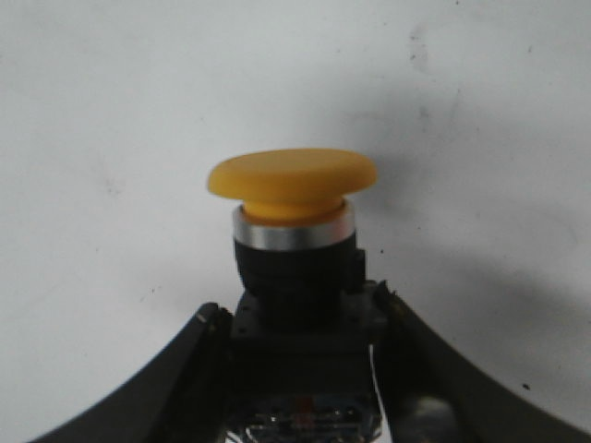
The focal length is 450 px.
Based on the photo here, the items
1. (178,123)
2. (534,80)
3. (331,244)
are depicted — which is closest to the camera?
(331,244)

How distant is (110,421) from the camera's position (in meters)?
0.066

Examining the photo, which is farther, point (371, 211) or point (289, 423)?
point (371, 211)

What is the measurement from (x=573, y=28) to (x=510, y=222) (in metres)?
0.070

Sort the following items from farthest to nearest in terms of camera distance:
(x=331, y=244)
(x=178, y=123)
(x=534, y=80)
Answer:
(x=178, y=123)
(x=534, y=80)
(x=331, y=244)

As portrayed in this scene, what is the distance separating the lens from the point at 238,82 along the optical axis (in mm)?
178

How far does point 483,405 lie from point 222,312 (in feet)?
0.190

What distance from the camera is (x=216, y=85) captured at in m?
0.180

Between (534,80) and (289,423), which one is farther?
(534,80)

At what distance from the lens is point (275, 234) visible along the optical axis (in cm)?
9.4

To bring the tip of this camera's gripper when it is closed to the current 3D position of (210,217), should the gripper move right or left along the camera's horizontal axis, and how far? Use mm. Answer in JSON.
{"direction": "left", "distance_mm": 37}

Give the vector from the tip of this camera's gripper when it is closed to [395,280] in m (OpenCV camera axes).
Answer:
(0.038, -0.004, 0.065)

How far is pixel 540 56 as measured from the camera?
0.525 feet

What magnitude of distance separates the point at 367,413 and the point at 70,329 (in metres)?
0.160

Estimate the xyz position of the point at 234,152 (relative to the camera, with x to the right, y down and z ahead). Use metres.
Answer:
(-0.024, -0.023, 0.183)

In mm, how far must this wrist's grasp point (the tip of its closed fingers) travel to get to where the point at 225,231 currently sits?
82

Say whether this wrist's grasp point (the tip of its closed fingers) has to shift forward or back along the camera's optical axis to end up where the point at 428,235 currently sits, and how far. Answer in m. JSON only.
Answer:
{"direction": "forward", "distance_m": 0.060}

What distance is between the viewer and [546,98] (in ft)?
0.531

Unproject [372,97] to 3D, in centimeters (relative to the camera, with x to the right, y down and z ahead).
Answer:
(3.0, -4.3, 17.1)

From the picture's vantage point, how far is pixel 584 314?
17.2cm

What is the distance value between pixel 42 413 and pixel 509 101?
0.246 m

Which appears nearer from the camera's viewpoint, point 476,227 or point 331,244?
point 331,244

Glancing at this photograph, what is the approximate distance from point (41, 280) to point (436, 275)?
0.172 metres

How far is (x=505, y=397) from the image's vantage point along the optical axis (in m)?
0.070

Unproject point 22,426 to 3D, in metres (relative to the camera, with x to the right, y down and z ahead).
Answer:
(-0.131, 0.105, 0.222)

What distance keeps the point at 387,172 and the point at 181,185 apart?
0.275ft

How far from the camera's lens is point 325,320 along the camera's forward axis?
0.101 metres
